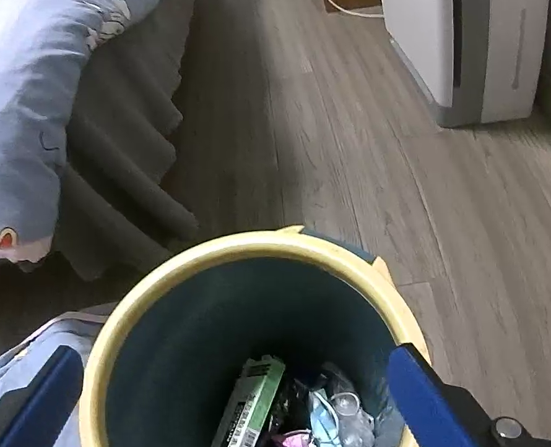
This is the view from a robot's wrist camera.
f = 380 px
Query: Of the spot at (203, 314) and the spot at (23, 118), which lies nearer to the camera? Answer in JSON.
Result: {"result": "spot at (23, 118)"}
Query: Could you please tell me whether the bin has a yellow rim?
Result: Yes, it does.
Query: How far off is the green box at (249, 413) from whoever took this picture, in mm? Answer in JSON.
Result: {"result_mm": 367}
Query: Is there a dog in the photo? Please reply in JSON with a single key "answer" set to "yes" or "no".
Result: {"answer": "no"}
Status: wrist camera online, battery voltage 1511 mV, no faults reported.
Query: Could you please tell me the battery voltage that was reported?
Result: The reported battery voltage is 1511 mV.
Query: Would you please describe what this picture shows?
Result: A gripper's dark blue fingers are at the bottom edge, over a dark bin with a yellow rim holding a green and white box and other items, on a grey wood-look floor beside some draped bedding.
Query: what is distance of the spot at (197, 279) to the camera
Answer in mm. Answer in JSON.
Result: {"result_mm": 315}
